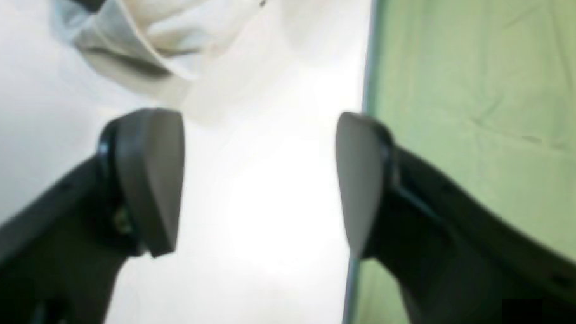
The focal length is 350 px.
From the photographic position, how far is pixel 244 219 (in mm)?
229

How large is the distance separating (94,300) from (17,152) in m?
0.14

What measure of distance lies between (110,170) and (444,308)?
0.08 metres

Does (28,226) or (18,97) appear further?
(18,97)

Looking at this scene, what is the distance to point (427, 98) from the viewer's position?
1.026 feet

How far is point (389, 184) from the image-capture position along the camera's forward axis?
0.08 metres

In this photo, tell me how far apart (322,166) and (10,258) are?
0.724 feet

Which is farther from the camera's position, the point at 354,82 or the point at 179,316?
the point at 354,82

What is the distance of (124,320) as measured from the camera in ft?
0.62

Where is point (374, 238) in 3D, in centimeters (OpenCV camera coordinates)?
(2.1, 1.9, 8.7)

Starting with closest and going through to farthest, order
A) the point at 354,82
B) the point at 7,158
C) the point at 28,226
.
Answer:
the point at 28,226 → the point at 7,158 → the point at 354,82

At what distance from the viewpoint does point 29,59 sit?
17.4 centimetres

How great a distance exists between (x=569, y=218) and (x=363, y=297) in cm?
29.6

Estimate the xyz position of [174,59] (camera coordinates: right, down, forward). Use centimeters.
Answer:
(-6.4, -5.7, 19.1)

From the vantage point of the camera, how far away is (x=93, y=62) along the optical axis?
0.624ft

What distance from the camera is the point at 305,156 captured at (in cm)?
25.6

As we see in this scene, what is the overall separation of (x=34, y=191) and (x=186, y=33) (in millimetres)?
116

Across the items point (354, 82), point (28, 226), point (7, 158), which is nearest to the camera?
point (28, 226)

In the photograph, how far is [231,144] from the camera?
22.9cm

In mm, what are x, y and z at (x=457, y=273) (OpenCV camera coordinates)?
(31, 21, 67)

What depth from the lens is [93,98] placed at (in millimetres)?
189

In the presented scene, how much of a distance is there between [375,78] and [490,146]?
0.487 feet

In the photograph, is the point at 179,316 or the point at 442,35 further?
the point at 442,35
